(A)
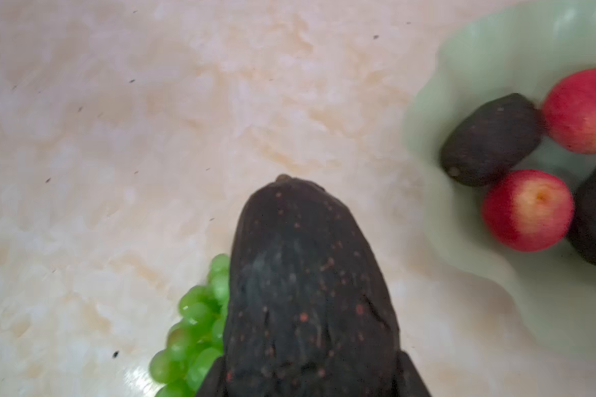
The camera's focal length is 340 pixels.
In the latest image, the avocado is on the right.
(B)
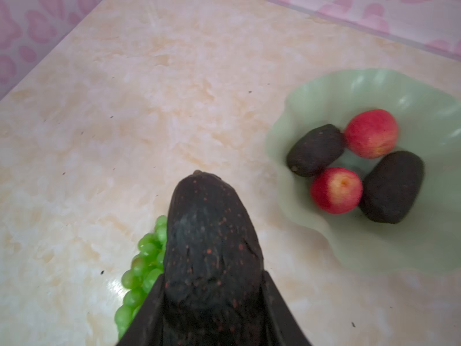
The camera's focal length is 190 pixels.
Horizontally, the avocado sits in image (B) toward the right.
